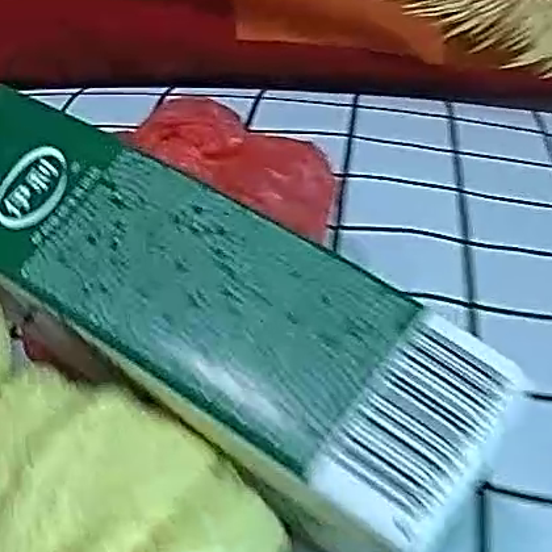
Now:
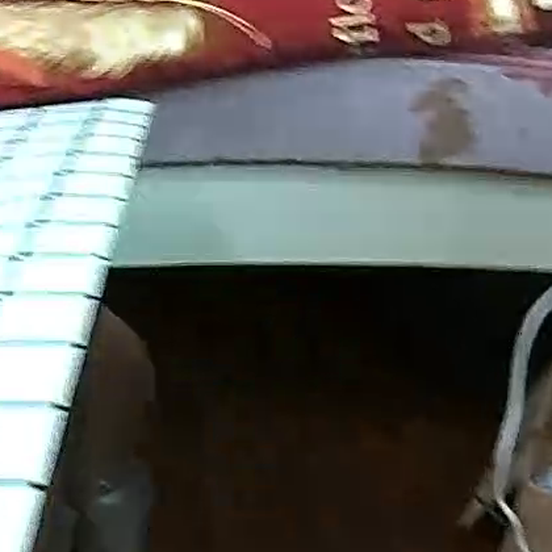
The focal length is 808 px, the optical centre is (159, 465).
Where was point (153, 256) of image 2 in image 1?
hidden
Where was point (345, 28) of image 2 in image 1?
out of view
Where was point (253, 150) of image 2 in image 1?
out of view
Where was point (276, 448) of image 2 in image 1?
out of view
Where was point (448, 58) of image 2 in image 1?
out of view
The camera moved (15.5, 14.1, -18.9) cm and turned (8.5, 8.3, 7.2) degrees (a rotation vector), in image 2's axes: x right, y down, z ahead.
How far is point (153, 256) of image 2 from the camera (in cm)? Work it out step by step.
Same point in image 1: hidden, so can't triangulate
Depth: about 71.5 cm
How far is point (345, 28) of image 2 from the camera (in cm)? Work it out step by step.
Same point in image 1: out of view, so can't triangulate
Depth: about 55.9 cm
